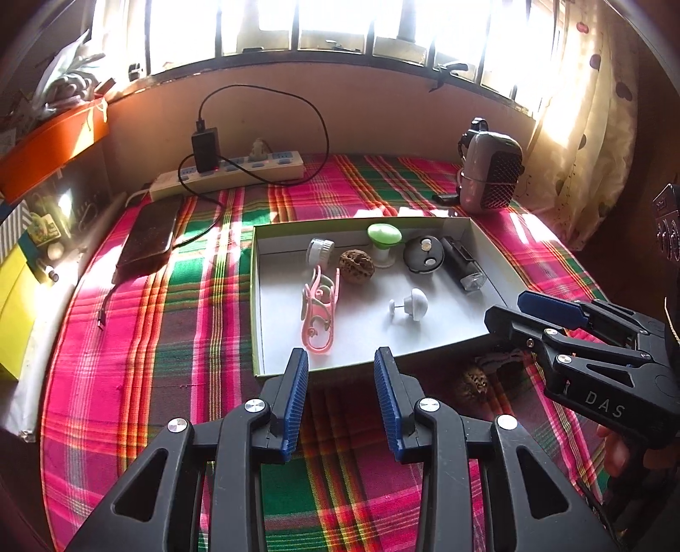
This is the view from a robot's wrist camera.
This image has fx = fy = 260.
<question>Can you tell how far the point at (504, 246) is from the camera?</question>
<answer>309 mm</answer>
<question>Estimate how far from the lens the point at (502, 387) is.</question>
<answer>172 mm</answer>
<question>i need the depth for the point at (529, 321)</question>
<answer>116 mm</answer>
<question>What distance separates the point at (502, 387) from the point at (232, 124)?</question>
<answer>541 mm</answer>
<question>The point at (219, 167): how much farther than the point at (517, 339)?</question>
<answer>237 mm</answer>
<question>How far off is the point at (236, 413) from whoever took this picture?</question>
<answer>71 mm</answer>
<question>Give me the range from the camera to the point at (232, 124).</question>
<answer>379 mm</answer>
